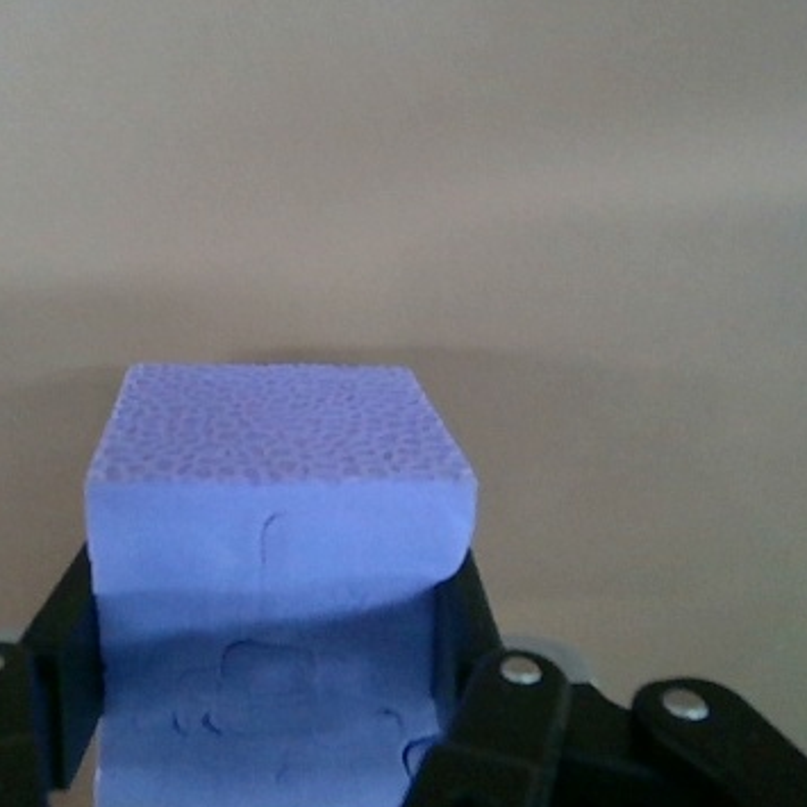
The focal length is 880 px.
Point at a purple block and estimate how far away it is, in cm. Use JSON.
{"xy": [283, 510], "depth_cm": 13.1}
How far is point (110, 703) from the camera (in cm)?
13.5
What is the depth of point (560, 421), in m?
0.224
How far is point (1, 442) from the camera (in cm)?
21.5
